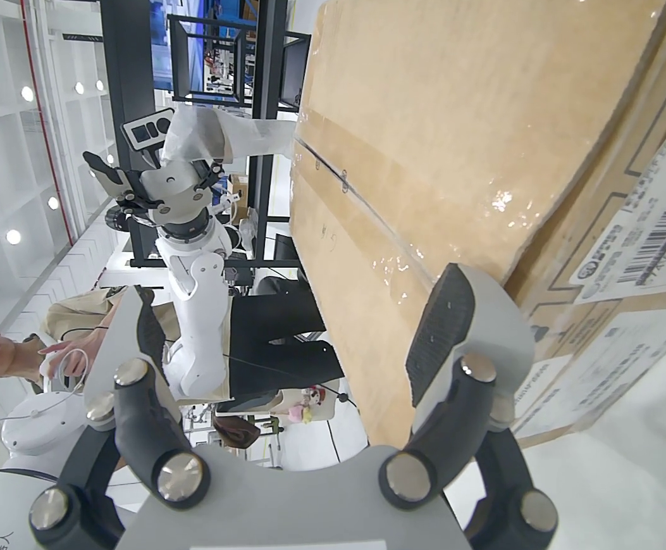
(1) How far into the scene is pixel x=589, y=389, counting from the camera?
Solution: 17.6 cm
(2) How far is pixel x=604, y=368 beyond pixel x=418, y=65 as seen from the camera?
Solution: 3.8 cm
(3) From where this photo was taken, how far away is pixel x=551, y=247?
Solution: 9.1 cm
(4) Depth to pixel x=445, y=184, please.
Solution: 11.7 cm
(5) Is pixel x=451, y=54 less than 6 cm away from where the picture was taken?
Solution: no
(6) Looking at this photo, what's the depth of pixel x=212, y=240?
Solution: 41.9 cm
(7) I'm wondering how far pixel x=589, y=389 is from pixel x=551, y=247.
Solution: 13.6 cm
